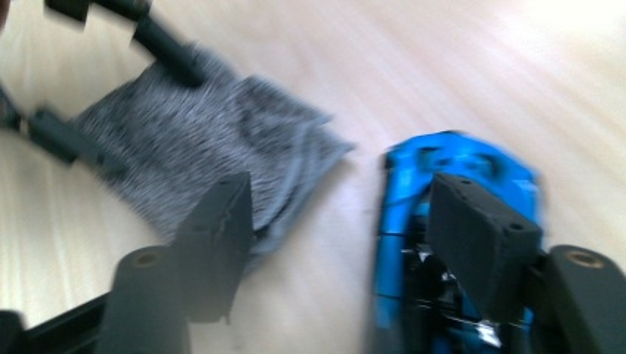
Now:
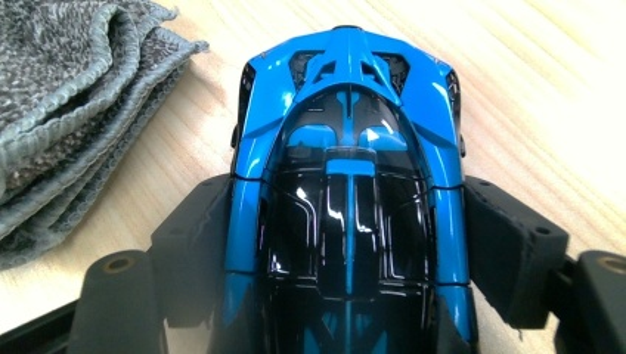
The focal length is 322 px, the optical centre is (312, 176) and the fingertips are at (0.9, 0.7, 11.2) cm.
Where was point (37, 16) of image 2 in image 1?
[256, 123]
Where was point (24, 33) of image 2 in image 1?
[245, 131]
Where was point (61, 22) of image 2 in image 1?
[272, 130]
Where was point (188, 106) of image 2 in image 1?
[343, 187]
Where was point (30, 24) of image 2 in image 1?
[249, 126]
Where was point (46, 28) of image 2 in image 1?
[261, 131]
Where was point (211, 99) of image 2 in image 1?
[359, 180]
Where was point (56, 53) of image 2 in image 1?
[263, 147]
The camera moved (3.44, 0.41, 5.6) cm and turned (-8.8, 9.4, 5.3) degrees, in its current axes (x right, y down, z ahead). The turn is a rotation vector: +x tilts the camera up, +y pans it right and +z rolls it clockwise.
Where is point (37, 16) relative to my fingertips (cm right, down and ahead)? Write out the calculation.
Same point in image 1: (256, 123)
Lens distortion: small
Without the rotation = (256, 123) rotated by (8.8, -9.4, -5.3) degrees = (189, 75)
Shift in x = 189 - 37 = 152 px
Pixels from centre = 189 - 312 = -123 px
Depth = (focal length × move right - pixels from centre × move ahead) / shift = (322 × 3.44 - (-123) × 5.6) / 152 = (1107.68 - (-688.8)) / 152 = 1796.48 / 152 = 11.8 cm
Right of the camera = (x - centre x) × depth / focal length = (37 - 312) × 11.8 / 322 = -10.1 cm
Down from the camera = (y - centre y) × depth / focal length = (16 - 176) × 11.8 / 322 = -5.9 cm
From the fingertips = (right, down, depth) - fingertips = (-10.1, -5.9, 11.8) - (0.9, 0.7, 11.2) = (-11.0, -6.6, 0.6) cm
Between the fingers? no
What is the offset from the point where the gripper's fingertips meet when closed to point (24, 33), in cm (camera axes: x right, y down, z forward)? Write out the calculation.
Same point in image 1: (245, 131)
Lens distortion: small
Without the rotation = (245, 131) rotated by (8.8, -9.4, -5.3) degrees = (177, 85)
Shift in x = 177 - 24 = 153 px
Pixels from centre = 177 - 312 = -135 px
Depth = (focal length × move right - pixels from centre × move ahead) / shift = (322 × 3.44 - (-135) × 5.6) / 153 = (1107.68 - (-756)) / 153 = 1863.68 / 153 = 12.2 cm
Right of the camera = (x - centre x) × depth / focal length = (24 - 312) × 12.2 / 322 = -10.9 cm
Down from the camera = (y - centre y) × depth / focal length = (33 - 176) × 12.2 / 322 = -5.4 cm
From the fingertips = (right, down, depth) - fingertips = (-10.9, -5.4, 12.2) - (0.9, 0.7, 11.2) = (-11.8, -6.1, 1.0) cm
Between the fingers? no
